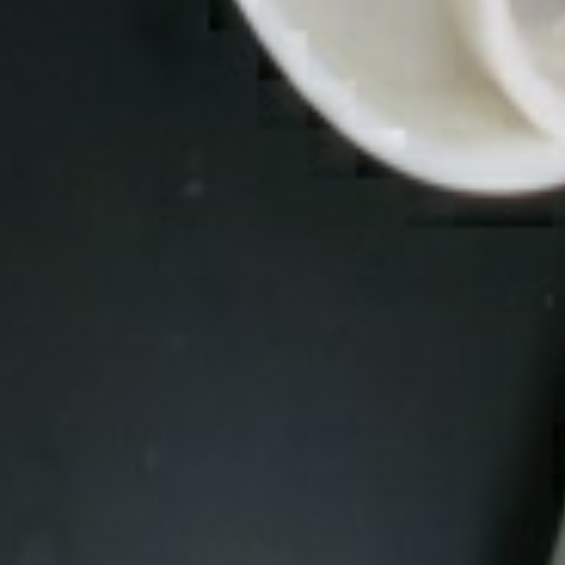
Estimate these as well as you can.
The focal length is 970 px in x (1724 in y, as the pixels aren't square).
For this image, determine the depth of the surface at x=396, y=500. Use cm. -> About 17.1 centimeters.
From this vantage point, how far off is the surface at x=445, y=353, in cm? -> Estimated at 16.7 centimeters.
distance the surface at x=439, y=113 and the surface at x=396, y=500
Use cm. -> They're about 5.1 centimeters apart.
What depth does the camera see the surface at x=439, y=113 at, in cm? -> It's 13.3 centimeters away.
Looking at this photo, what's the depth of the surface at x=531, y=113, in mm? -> About 127 millimeters from the camera.
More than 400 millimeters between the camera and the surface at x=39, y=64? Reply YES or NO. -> NO.
